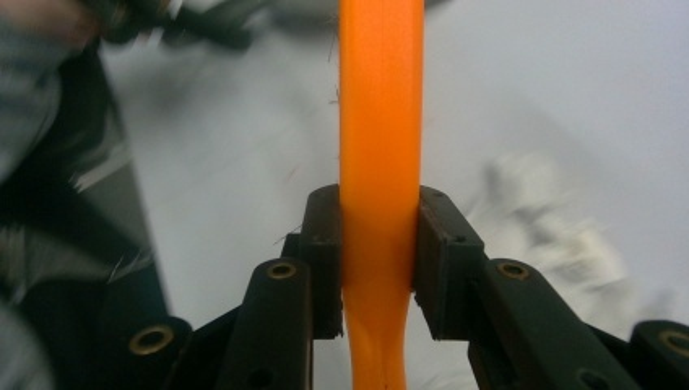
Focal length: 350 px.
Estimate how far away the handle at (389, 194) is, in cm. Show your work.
Physical size ≈ 2.1 cm
Edge pixels: (340, 194), (420, 195)
Size in the image = sqrt((420 - 340)^2 + (195 - 194)^2) = 80 px
Distance from the camera = focal length * physical size / size in the image = 350 * 2.1 / 80 = 9.2 cm
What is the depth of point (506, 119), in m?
0.242
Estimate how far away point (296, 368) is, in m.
0.048
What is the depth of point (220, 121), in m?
0.300
